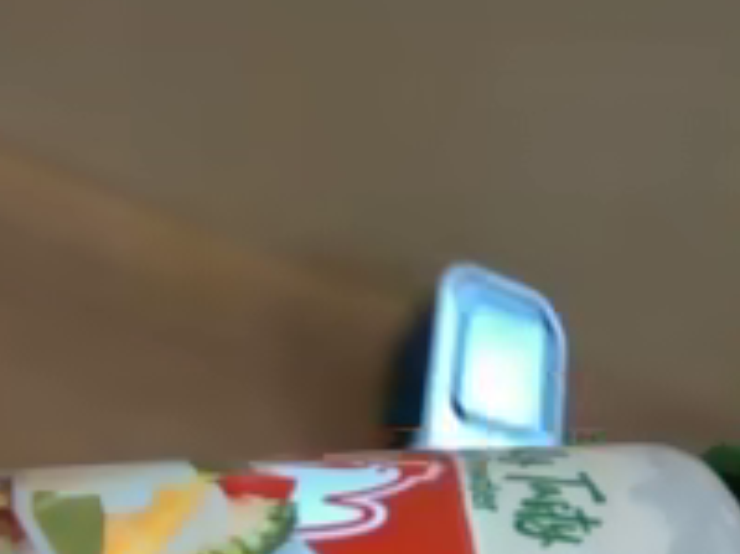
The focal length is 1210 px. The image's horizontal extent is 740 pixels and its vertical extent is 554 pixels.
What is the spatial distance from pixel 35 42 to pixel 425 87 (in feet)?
0.644

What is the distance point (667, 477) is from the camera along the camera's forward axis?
0.073 meters

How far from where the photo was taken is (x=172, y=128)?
67.2cm

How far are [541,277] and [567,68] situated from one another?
0.560 feet

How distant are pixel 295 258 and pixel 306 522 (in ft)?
2.220

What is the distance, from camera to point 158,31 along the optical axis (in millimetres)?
622

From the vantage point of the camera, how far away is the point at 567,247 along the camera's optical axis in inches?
29.43

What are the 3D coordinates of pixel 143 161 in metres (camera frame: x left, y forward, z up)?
(0.123, 0.692, 0.062)

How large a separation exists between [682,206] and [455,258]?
14.2 centimetres

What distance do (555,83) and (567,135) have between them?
39 millimetres

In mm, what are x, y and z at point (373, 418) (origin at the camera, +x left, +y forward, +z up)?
(-3, 704, -83)

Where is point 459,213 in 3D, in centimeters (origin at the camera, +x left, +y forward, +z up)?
(-5.5, 72.4, 3.7)

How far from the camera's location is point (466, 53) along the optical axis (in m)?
0.633

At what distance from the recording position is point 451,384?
2.148ft

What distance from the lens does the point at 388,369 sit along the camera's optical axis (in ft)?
2.401

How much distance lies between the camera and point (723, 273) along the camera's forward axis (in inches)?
30.21

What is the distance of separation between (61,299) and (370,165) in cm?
18.3

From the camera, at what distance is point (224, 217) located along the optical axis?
0.726 m
